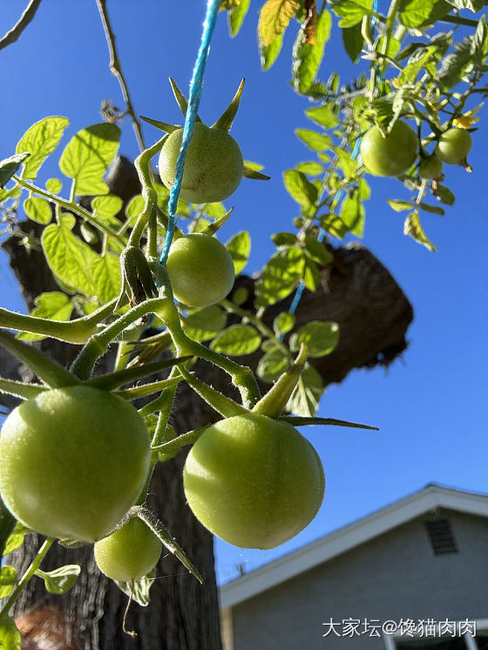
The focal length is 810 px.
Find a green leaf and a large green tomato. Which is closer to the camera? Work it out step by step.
Green leaf: pixel (309, 52), depth ≈ 36.2 cm
Large green tomato: pixel (253, 481), depth ≈ 17.6 cm
Comparison: 17.6 < 36.2
Answer: large green tomato
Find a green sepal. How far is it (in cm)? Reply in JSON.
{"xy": [322, 422], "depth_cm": 18.6}
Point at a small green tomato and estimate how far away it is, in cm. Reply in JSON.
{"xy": [203, 164], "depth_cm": 24.7}
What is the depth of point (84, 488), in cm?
16.3
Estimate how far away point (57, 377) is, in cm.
16.8
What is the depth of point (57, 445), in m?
0.163
